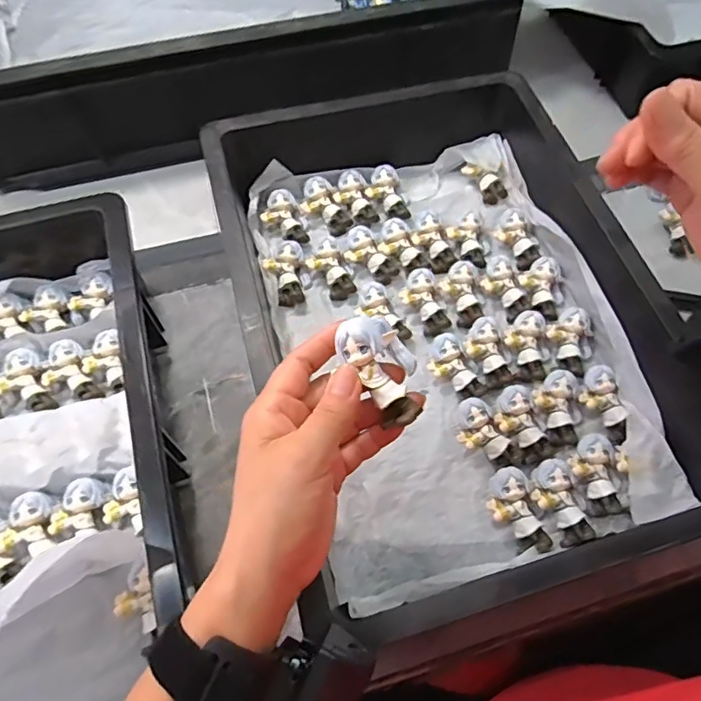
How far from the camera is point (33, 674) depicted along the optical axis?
0.334m

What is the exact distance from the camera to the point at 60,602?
14.39 inches

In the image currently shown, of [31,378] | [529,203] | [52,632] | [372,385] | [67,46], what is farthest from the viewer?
[67,46]

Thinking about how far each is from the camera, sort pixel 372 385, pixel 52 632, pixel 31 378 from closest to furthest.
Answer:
1. pixel 372 385
2. pixel 52 632
3. pixel 31 378

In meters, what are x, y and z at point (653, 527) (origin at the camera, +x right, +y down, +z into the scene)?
(0.181, 0.106, 0.298)

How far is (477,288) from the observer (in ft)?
1.618

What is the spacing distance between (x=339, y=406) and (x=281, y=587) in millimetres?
88

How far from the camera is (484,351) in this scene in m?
0.445

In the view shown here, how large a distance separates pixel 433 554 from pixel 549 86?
23.13 inches

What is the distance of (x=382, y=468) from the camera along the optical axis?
412mm

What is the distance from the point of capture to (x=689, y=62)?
0.530 meters

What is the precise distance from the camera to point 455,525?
0.391 m

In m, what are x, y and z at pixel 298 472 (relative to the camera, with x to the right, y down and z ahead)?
(-0.023, 0.055, 0.239)

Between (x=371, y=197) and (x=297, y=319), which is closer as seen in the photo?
(x=297, y=319)

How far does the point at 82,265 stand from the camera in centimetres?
49.1

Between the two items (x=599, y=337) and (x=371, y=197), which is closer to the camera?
(x=599, y=337)

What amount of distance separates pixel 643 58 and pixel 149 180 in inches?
20.93

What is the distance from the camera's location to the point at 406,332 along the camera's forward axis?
1.524 feet

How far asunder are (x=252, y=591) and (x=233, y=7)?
0.755m

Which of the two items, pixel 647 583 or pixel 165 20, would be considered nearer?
pixel 647 583

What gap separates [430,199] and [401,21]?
16.8cm

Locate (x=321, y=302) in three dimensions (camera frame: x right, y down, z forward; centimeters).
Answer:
(-2.5, -4.3, 49.7)

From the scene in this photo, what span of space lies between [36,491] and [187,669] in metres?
0.237
